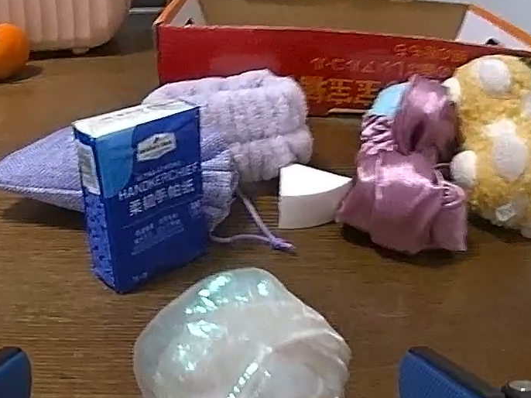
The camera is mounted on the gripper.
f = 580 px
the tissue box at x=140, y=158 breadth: 2.1 inches
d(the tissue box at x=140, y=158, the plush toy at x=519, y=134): 7.8 inches
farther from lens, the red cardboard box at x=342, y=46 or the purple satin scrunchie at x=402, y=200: the red cardboard box
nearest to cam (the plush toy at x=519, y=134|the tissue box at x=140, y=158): the tissue box
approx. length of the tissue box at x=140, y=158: 3.0 inches
